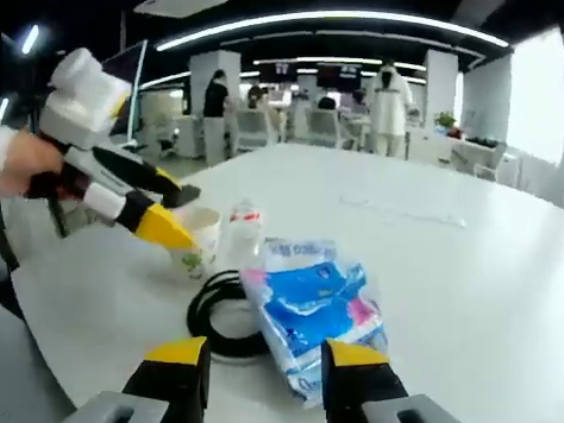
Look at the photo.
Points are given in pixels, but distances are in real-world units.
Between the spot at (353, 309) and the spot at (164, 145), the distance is 15.8 feet.
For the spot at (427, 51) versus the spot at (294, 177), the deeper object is the spot at (427, 51).
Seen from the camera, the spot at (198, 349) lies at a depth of 0.3 feet.
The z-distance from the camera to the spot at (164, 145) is 14.0 feet.
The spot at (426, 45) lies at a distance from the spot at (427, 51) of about 0.5 feet.
